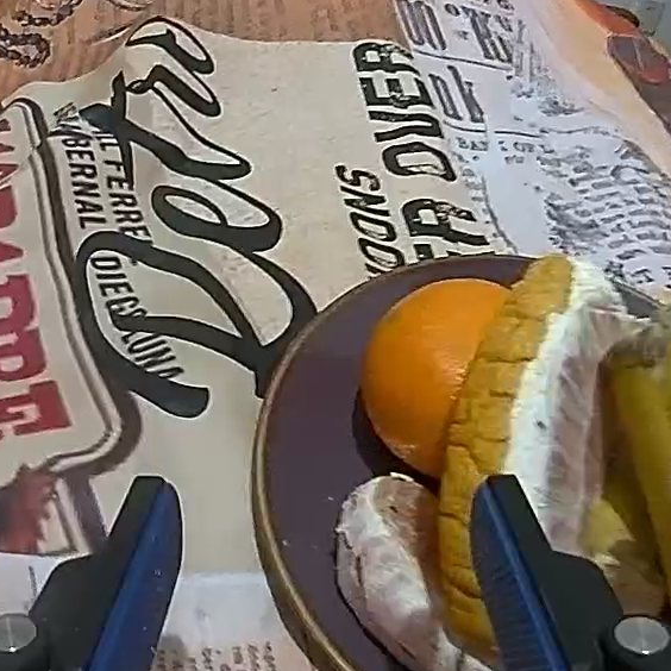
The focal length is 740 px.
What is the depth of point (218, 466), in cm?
20.7
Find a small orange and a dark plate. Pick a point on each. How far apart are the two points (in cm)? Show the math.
Small orange: at (424, 344), depth ≈ 20.1 cm
Dark plate: at (318, 446), depth ≈ 21.0 cm
Offset in the image plane ≈ 4.2 cm
Depth offset = 21.0 − 20.1 = 0.9 cm
Distance = √(offset in the image plane² + depth offset²) = √(4.2² + 0.9²) = 4.3 cm
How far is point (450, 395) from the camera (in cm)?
19.5
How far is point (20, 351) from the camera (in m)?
0.234
